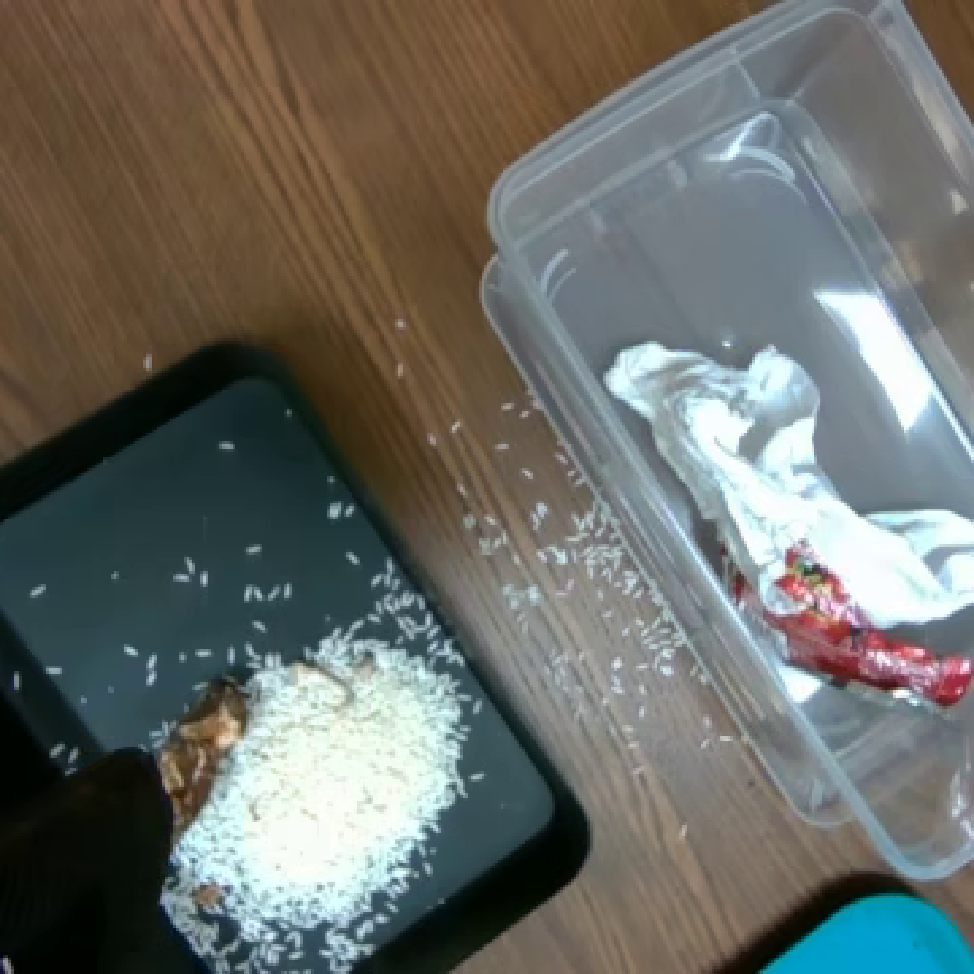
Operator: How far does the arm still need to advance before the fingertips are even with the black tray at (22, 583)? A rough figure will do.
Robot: 24 cm
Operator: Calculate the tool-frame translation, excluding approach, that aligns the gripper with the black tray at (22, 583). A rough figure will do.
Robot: left by 24 cm, then down by 13 cm
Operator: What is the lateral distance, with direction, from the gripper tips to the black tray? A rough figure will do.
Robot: left by 24 cm
